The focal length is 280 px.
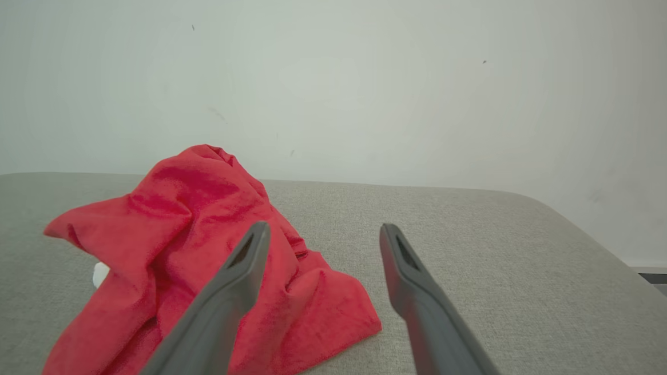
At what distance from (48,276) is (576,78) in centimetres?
84.3

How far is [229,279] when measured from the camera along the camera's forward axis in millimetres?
75

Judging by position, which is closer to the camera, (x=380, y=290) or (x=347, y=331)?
(x=347, y=331)

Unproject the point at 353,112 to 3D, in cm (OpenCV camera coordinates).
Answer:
(4.0, -15.2, 58.1)

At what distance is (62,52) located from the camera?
53.5 cm

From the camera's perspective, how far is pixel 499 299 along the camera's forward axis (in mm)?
240

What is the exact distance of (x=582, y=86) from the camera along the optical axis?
21.76 inches

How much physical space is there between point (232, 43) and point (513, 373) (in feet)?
2.003

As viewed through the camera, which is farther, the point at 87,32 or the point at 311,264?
the point at 87,32

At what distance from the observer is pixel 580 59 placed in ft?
1.743

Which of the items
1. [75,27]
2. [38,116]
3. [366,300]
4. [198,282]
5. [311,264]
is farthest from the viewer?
[38,116]

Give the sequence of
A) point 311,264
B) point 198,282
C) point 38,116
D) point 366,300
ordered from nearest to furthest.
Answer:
1. point 198,282
2. point 366,300
3. point 311,264
4. point 38,116

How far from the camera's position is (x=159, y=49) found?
0.532 m

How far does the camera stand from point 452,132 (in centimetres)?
59.6

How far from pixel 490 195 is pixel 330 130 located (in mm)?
324

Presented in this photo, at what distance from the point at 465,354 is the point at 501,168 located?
66.8 cm

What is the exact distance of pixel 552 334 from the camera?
0.213m

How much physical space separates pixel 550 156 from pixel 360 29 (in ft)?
1.609

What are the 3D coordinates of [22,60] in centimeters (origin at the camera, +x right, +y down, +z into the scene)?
(-65.5, -27.0, 54.2)

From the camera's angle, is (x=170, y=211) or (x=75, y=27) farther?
(x=75, y=27)

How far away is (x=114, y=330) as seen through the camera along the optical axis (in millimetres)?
142

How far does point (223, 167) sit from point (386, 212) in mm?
212

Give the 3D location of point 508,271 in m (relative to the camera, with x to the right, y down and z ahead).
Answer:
(0.170, 0.082, 0.273)
